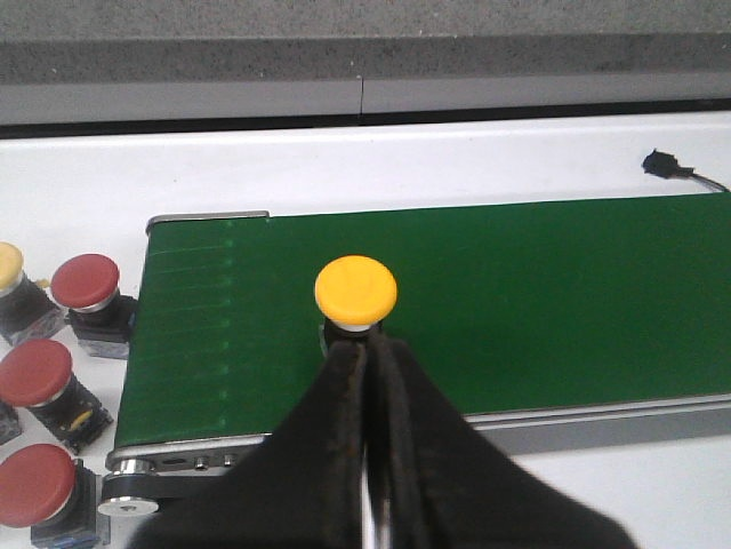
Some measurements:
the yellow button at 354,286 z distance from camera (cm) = 26.4
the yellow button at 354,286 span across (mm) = 39
